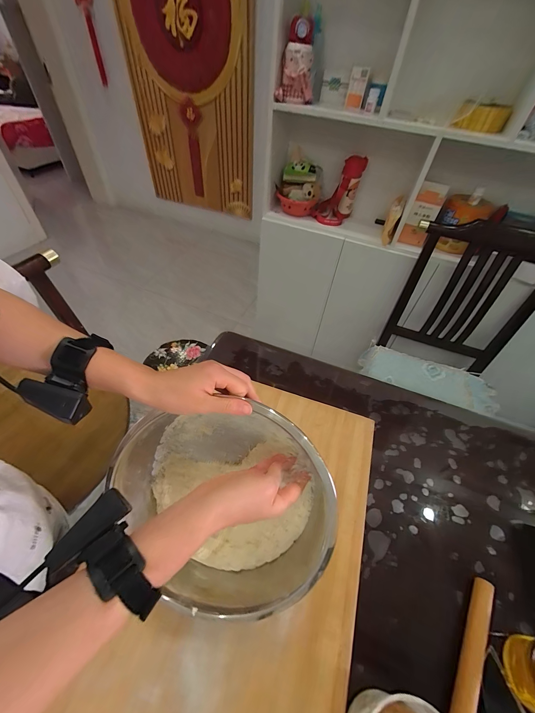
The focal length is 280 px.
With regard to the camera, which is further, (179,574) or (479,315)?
(479,315)

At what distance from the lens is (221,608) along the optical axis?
1.213ft

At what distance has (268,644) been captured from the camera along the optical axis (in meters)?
0.389

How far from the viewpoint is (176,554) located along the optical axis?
24.6 centimetres

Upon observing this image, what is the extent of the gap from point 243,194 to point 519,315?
229.9 centimetres

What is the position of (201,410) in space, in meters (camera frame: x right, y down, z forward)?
(-0.075, 0.062, 0.317)

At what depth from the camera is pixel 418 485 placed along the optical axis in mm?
564

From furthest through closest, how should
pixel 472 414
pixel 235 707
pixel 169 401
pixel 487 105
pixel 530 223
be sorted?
pixel 530 223 > pixel 487 105 > pixel 472 414 > pixel 235 707 > pixel 169 401

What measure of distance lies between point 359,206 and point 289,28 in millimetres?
787

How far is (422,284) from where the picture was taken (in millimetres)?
1153

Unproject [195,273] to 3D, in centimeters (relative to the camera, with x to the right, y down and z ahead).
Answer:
(-59.1, -68.3, 231.2)

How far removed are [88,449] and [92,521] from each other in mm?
625

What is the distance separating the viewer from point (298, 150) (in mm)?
1243

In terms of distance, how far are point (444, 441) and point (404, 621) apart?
348 millimetres

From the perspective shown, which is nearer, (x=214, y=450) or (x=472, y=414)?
(x=214, y=450)

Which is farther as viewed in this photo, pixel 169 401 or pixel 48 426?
pixel 48 426

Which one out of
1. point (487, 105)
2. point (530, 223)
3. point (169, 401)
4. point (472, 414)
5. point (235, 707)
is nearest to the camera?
point (169, 401)

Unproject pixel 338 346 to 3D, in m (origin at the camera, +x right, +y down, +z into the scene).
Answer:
(0.412, -0.058, 1.619)

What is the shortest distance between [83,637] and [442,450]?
0.665 m

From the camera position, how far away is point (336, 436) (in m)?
0.598

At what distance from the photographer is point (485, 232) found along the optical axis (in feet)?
3.067

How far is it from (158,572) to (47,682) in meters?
0.080

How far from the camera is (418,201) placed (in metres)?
1.015
